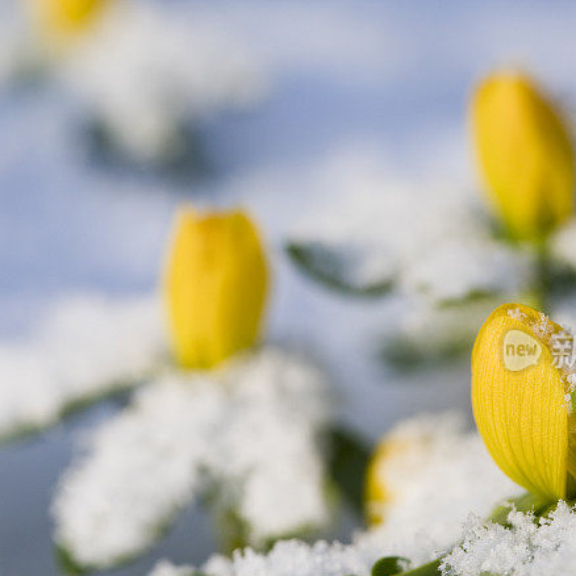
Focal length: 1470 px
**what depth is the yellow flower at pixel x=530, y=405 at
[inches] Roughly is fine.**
Around 6 inches.

